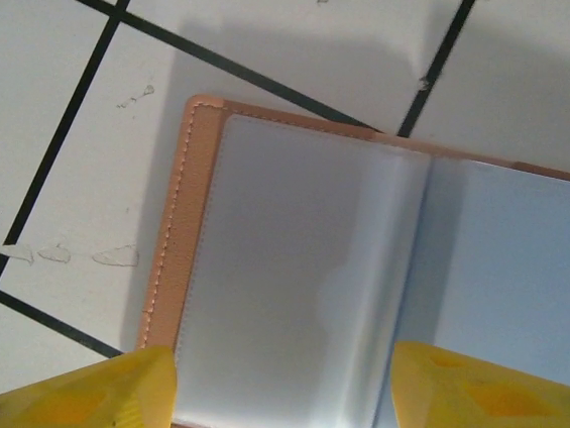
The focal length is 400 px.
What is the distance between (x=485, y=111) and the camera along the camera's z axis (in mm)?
126

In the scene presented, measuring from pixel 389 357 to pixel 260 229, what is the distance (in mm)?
55

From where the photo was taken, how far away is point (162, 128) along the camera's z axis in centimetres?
12.7

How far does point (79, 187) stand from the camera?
0.127 meters

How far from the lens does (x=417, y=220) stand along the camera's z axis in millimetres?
119

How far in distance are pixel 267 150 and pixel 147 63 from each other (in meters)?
0.048

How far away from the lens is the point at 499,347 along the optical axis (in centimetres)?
11.7

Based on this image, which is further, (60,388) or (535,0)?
(535,0)

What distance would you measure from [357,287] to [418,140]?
0.049 metres

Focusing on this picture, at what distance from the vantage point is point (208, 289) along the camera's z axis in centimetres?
12.6

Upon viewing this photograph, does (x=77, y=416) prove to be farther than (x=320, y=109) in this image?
No

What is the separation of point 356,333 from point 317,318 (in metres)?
0.012

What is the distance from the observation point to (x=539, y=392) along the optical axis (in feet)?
0.220

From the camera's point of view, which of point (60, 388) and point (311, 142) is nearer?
point (60, 388)

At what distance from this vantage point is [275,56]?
0.127 metres

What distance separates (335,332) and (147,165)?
78 mm

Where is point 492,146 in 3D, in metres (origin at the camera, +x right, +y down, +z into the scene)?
(0.065, -0.021, 0.126)

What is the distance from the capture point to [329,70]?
0.415 feet

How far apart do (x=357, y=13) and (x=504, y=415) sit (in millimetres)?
115

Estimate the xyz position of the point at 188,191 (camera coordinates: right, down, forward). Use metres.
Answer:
(-0.030, -0.007, 0.123)

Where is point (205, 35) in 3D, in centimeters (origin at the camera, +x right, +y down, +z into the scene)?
(-2.6, -5.7, 12.7)
